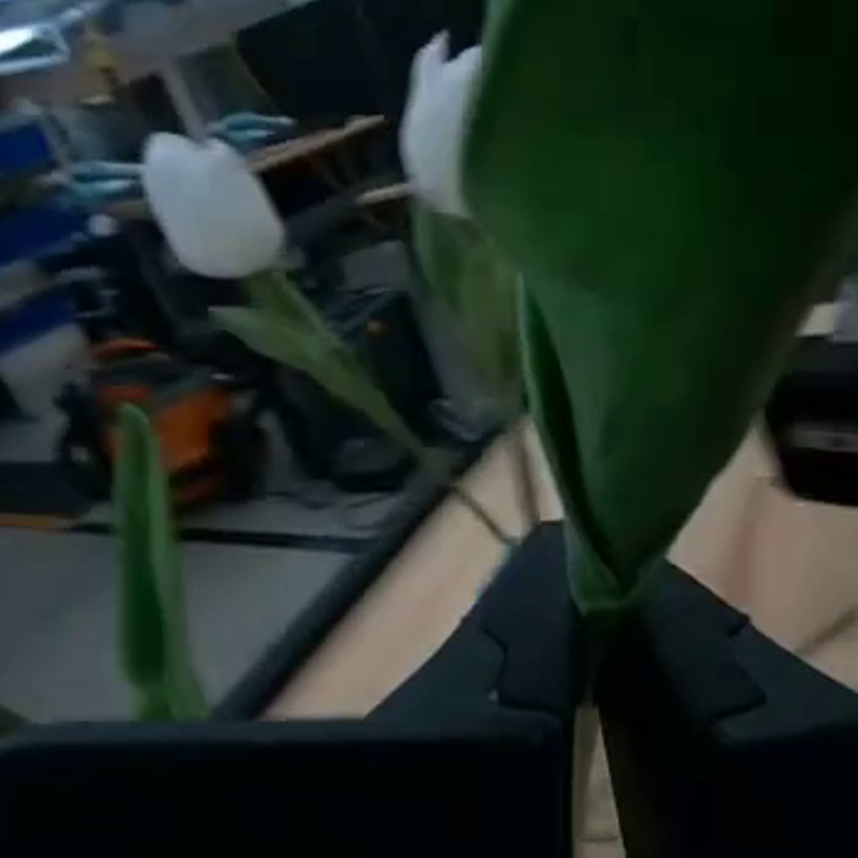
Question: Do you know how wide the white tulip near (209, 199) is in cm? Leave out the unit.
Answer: 3.3

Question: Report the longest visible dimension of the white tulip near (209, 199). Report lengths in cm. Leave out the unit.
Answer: 4.8

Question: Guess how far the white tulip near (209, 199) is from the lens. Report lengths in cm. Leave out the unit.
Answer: 24.3

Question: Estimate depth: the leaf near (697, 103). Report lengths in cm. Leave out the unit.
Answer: 5.4

